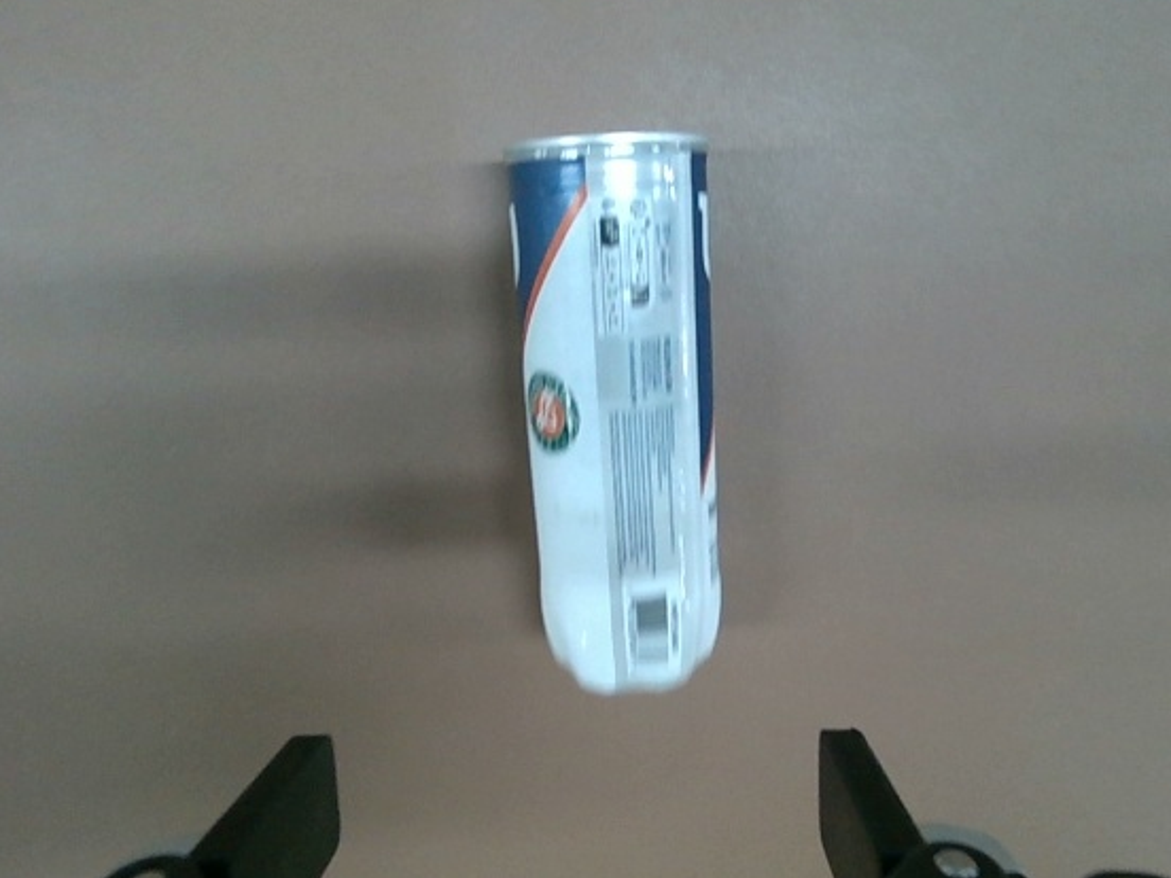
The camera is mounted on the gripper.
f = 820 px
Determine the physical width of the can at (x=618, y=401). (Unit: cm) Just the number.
7.1
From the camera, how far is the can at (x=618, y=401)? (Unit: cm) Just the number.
29.6
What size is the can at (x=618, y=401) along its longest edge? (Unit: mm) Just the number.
210
